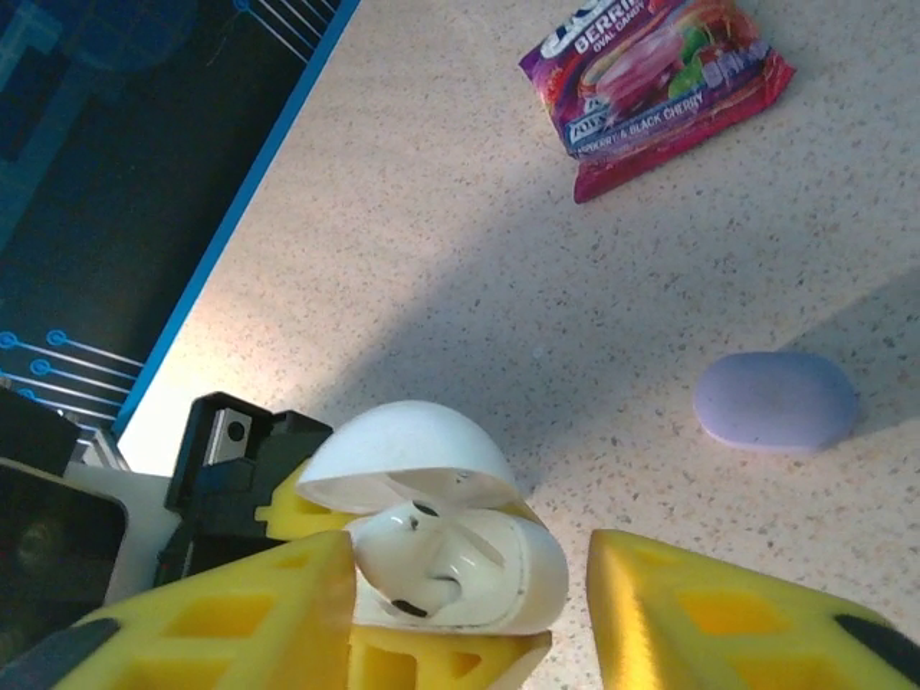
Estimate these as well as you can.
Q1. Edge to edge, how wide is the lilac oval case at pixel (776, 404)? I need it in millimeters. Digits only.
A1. 41

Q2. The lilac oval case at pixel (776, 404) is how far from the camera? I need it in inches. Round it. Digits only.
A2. 9

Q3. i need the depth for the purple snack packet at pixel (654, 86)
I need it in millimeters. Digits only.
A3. 304

